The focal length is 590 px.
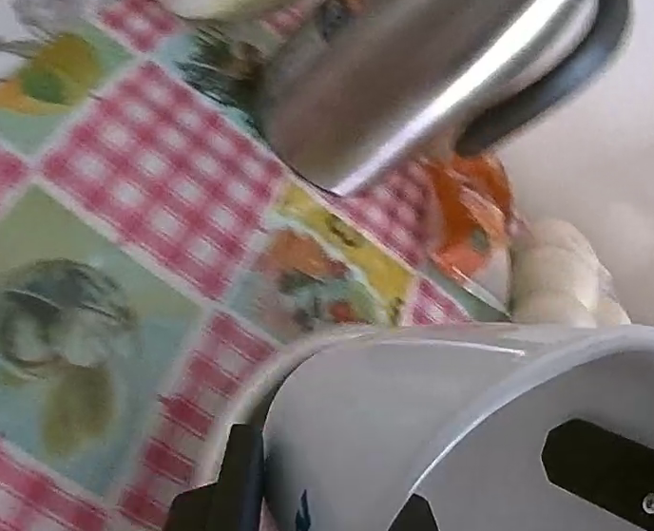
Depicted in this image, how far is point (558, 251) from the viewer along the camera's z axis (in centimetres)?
46.9

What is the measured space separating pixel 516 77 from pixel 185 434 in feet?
0.907

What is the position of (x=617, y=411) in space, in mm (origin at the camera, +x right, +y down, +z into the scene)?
(76, 37, 135)

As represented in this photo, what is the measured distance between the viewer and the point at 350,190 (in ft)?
1.358

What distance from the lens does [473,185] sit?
475 millimetres

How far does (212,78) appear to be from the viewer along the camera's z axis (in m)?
0.384

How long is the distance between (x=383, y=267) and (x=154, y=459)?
215 millimetres

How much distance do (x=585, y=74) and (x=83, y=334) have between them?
274mm

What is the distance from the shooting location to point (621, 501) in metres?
0.118

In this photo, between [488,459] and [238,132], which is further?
[238,132]

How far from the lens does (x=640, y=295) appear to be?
0.655 meters

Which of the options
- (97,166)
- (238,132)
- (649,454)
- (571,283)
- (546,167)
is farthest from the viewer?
(546,167)

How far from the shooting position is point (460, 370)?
92 mm

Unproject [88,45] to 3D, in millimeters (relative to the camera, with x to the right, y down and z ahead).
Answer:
(-147, -140, 326)

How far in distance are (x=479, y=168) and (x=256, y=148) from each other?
0.652 ft

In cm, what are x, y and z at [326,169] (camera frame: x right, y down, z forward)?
(0.0, -6.5, 39.3)

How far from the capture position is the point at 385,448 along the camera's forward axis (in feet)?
0.283

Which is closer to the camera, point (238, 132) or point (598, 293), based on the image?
point (238, 132)

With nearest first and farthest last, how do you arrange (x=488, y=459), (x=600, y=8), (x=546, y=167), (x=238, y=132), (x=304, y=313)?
(x=488, y=459)
(x=600, y=8)
(x=304, y=313)
(x=238, y=132)
(x=546, y=167)

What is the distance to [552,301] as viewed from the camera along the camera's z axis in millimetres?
436

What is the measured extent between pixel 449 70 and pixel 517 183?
0.993ft

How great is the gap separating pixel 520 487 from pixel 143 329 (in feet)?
0.650

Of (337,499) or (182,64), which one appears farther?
(182,64)
